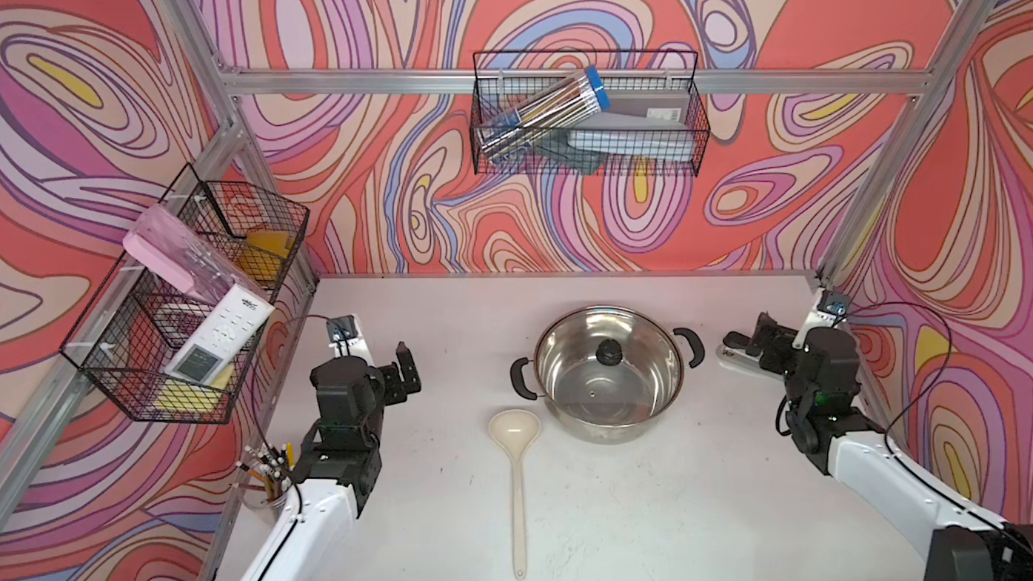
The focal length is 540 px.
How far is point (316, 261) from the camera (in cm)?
122.1
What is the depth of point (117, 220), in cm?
71.1
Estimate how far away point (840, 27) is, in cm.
87.2
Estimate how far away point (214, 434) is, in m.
0.92
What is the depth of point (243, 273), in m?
0.80
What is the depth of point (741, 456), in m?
0.95
